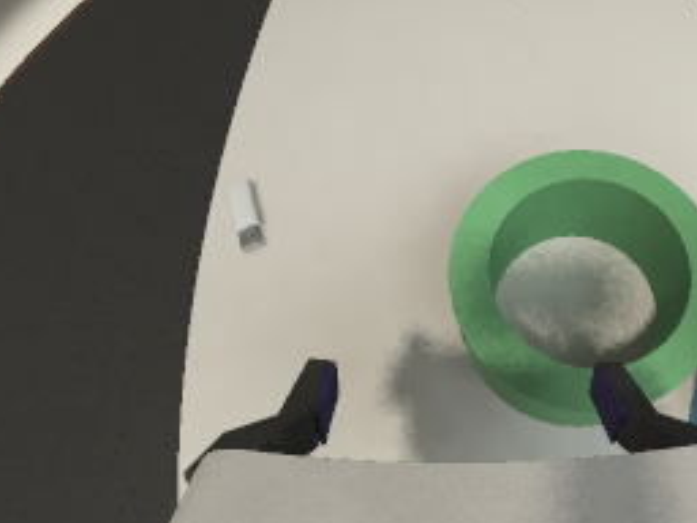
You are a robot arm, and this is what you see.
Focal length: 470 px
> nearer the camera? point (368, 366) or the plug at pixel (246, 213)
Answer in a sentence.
Point (368, 366) is in front.
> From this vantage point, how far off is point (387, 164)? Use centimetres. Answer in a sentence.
Point (387, 164) sits about 26 cm away.
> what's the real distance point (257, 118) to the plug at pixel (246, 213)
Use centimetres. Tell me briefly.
Straight line: 9 cm.
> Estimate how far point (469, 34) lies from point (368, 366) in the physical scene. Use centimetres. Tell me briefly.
Estimated: 23 cm.
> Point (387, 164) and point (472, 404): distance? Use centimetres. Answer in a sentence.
They're about 14 cm apart.
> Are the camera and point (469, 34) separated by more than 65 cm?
no
